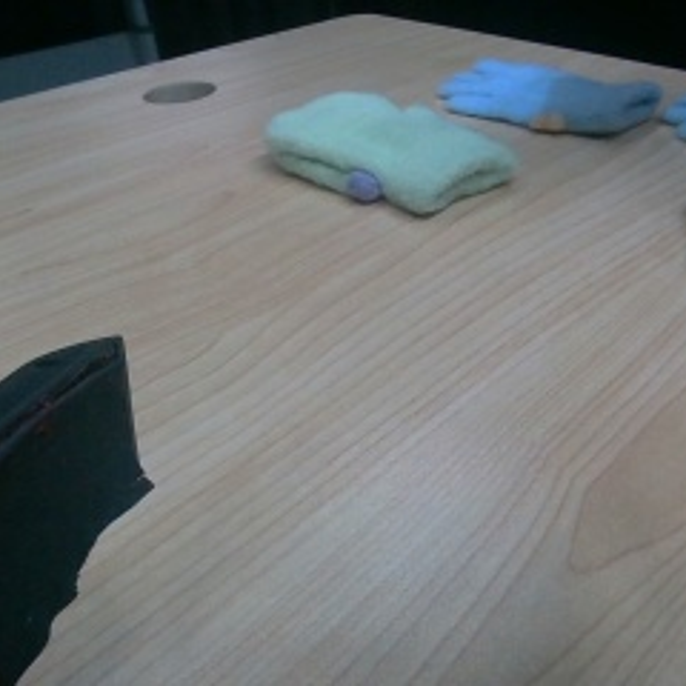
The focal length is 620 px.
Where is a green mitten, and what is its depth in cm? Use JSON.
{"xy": [390, 150], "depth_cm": 28.3}
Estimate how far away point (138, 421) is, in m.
0.180
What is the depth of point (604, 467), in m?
0.161
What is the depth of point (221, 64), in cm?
48.2
